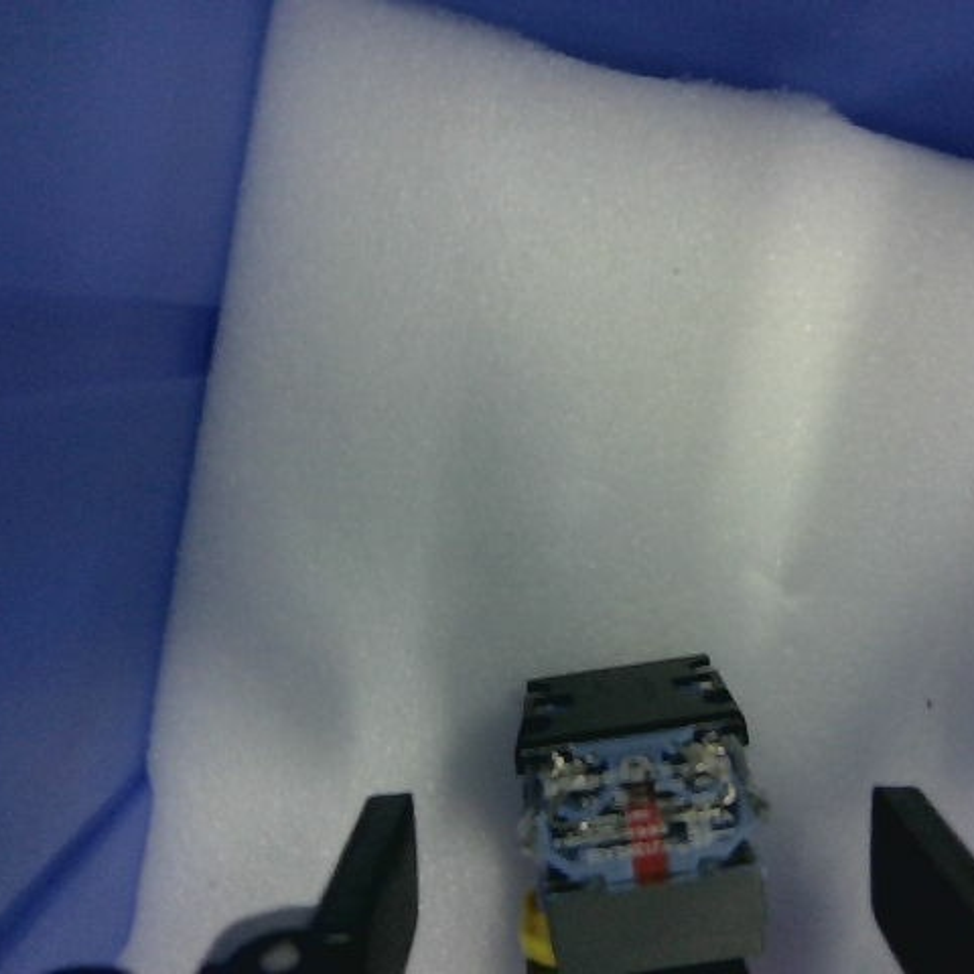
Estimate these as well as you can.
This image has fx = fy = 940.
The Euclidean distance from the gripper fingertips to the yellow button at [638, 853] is 2.3 cm.
